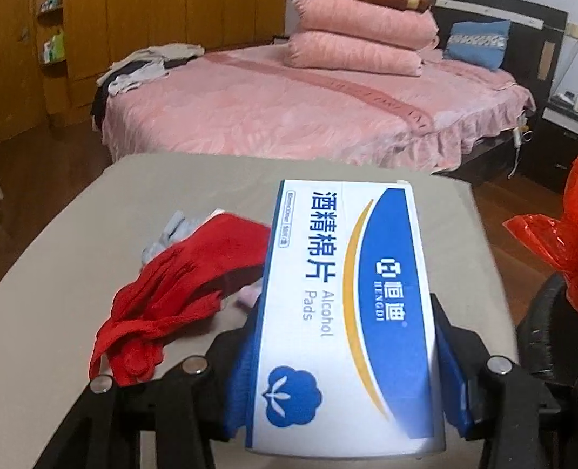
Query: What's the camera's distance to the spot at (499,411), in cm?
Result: 5.5 centimeters.
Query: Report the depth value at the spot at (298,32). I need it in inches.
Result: 51.2 inches.
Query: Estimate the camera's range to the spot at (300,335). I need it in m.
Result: 0.095 meters.
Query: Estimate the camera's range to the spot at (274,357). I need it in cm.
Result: 9.2 centimeters.
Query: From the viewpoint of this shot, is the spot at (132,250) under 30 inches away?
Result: Yes.
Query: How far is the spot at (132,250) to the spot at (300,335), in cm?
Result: 31.4 centimeters.
